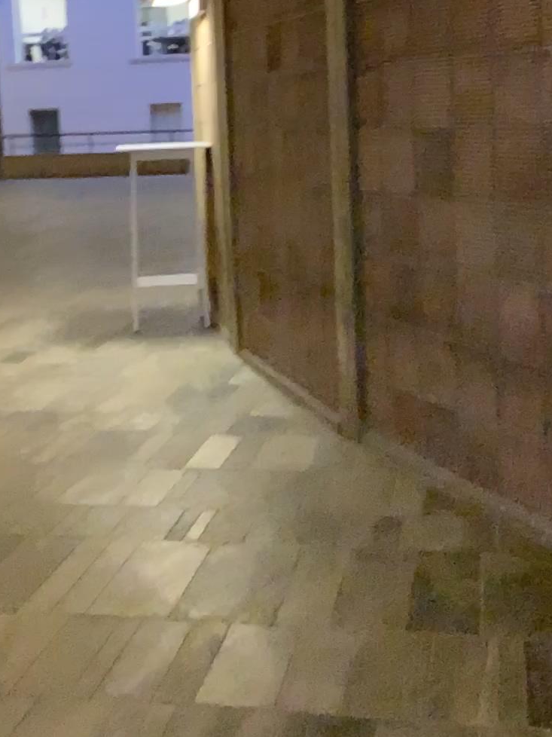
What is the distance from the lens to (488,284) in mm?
4117

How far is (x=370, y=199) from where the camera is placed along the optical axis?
4.90m

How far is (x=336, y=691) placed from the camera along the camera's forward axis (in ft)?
9.89

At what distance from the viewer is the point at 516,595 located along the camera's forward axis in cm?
354

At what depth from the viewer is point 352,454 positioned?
4.91 metres

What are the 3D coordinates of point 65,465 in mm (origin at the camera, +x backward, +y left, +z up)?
(-4817, 836, -380)

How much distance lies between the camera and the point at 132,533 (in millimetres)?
4097

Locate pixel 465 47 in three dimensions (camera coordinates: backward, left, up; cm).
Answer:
(-405, -65, 110)

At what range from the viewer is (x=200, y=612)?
348 cm

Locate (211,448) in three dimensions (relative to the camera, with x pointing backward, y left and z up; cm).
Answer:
(-501, 26, -32)

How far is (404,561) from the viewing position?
381cm

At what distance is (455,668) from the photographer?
10.2 ft
